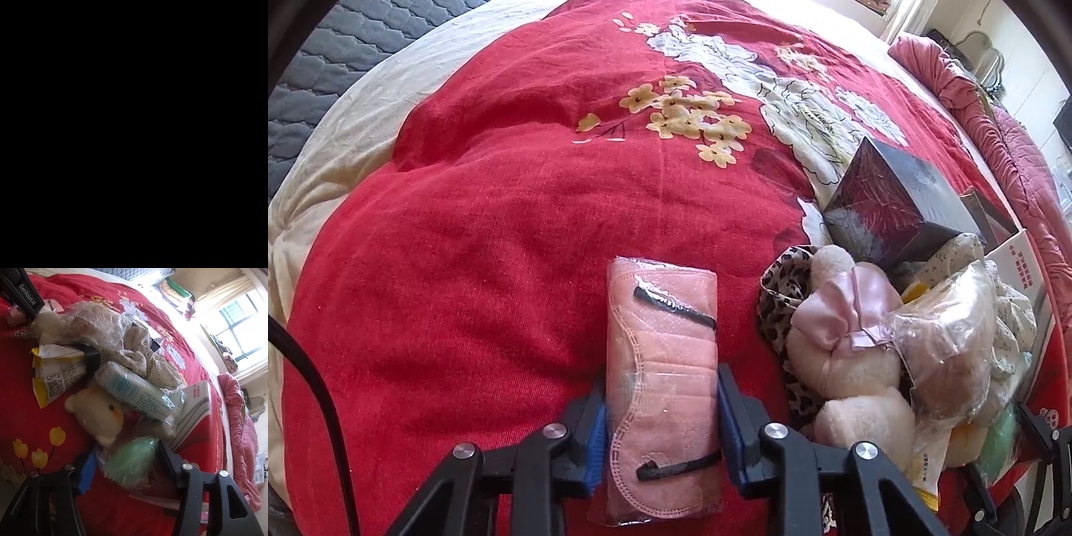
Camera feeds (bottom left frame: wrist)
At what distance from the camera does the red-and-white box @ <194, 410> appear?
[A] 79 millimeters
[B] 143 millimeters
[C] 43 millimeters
[B]
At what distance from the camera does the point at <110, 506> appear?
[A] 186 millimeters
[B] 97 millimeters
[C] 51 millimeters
[B]
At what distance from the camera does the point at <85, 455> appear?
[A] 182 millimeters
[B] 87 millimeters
[B]
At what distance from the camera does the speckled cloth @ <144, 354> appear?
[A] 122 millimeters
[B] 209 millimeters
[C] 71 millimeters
[A]
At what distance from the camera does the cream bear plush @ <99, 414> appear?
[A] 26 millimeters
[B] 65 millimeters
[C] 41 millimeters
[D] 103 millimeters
[D]
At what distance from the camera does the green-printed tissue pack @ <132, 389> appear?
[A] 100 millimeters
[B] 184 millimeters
[A]
